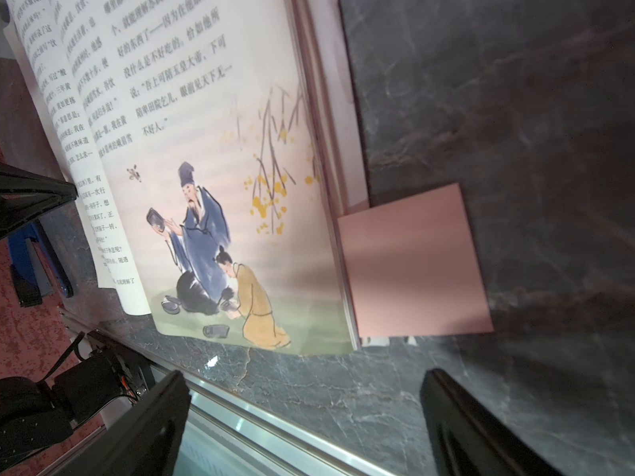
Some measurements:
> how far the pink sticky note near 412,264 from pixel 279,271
6.1 centimeters
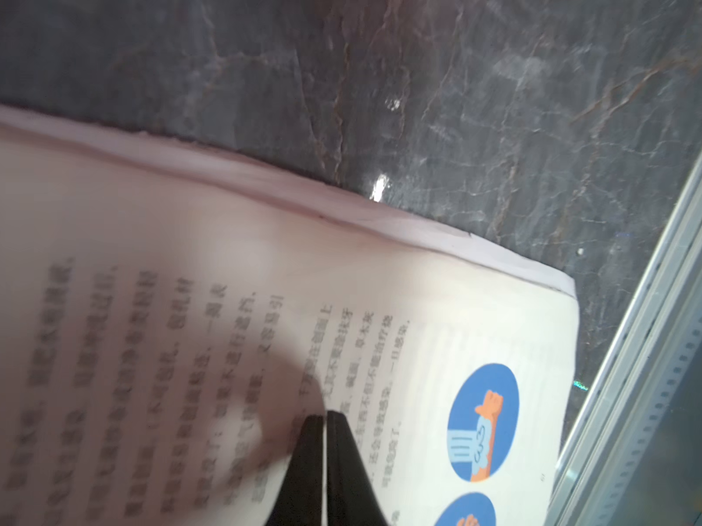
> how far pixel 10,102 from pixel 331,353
11.1 centimeters
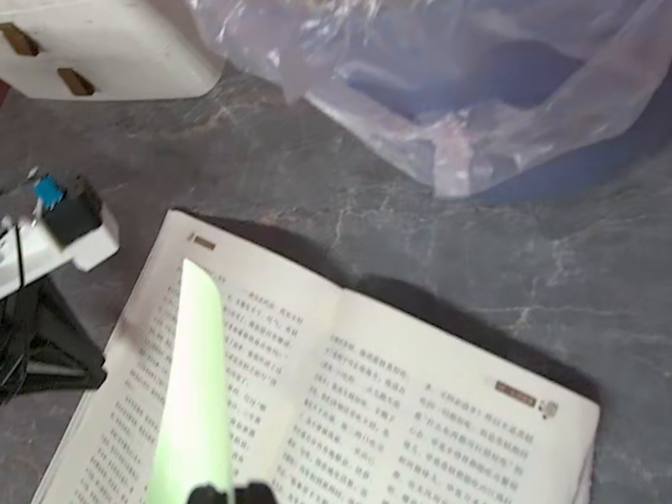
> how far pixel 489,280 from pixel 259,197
18.9 centimeters
